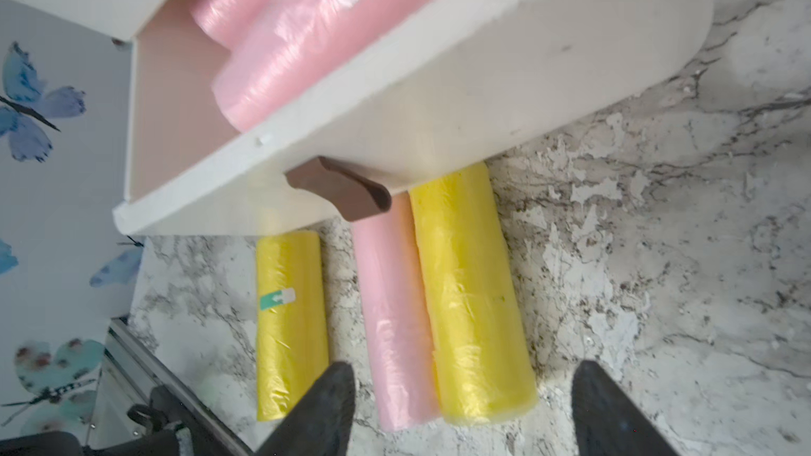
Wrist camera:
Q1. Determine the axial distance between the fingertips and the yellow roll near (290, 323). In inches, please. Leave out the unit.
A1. 5.2

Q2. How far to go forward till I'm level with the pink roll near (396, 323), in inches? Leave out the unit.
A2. 3.6

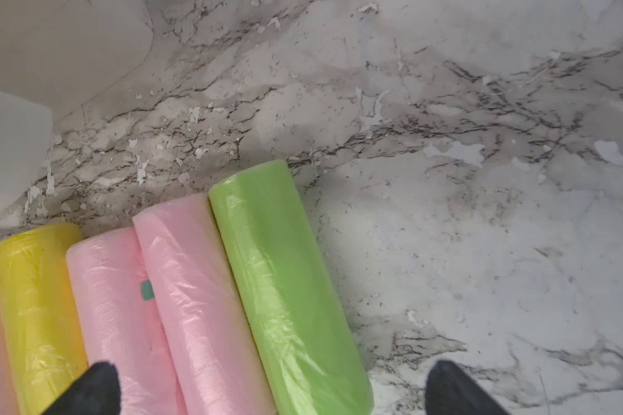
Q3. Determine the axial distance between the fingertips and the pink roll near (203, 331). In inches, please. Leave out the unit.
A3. 2.9

